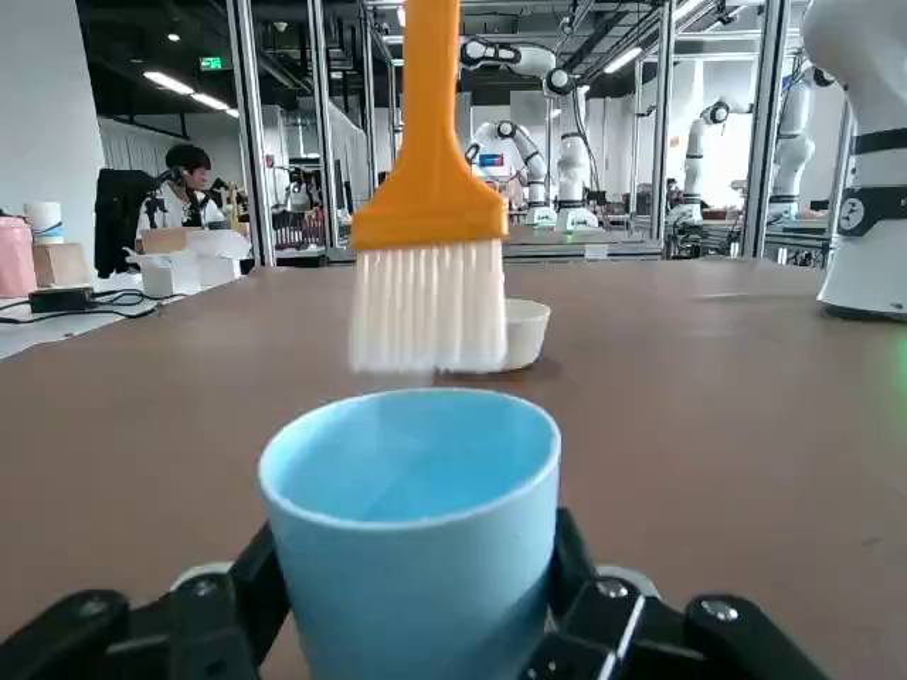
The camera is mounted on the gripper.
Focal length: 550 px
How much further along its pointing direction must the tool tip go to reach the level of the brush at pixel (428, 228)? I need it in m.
Roughly 0.025 m.
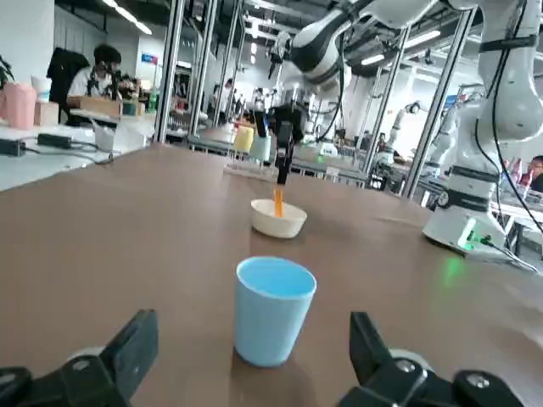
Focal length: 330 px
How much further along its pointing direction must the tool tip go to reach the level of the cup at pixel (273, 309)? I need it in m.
Roughly 0.124 m.
